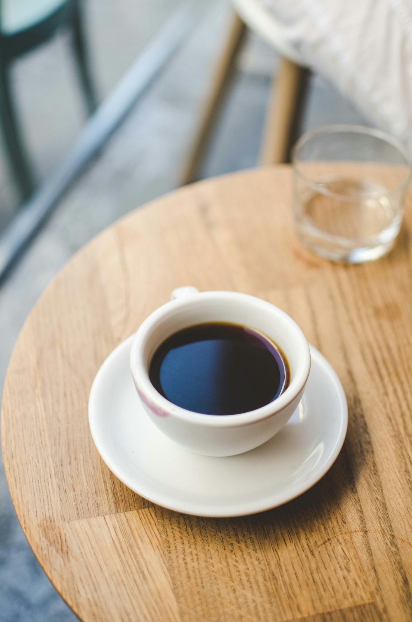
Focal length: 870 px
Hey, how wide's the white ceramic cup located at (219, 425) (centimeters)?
9.7 centimeters
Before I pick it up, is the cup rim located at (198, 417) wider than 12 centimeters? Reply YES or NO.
NO
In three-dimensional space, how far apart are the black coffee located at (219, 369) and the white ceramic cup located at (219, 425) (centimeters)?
5.6 centimeters
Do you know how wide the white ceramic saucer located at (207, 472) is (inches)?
5.5 inches
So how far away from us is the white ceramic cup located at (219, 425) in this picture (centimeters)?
45.1 centimeters
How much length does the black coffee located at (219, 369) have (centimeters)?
8.0 centimeters
